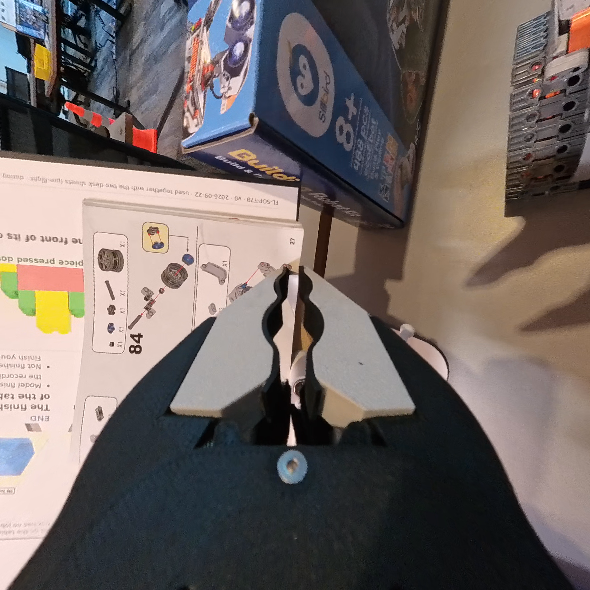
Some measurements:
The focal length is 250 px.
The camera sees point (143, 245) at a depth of 14 cm.
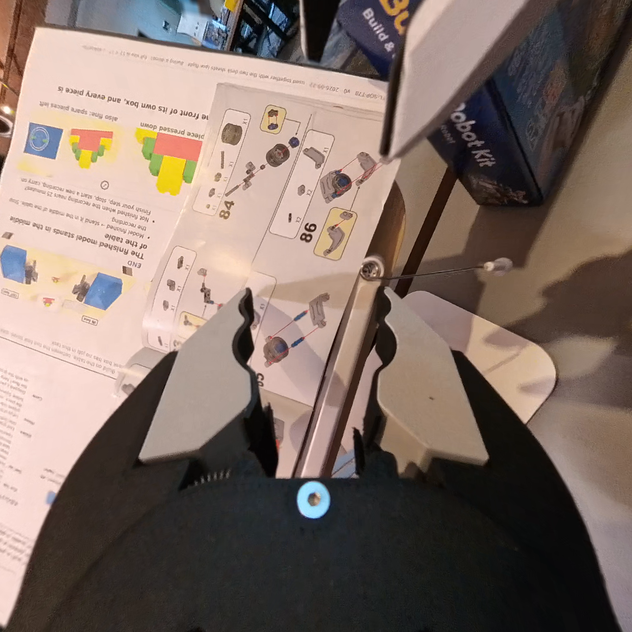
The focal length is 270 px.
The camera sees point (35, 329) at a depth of 20 cm.
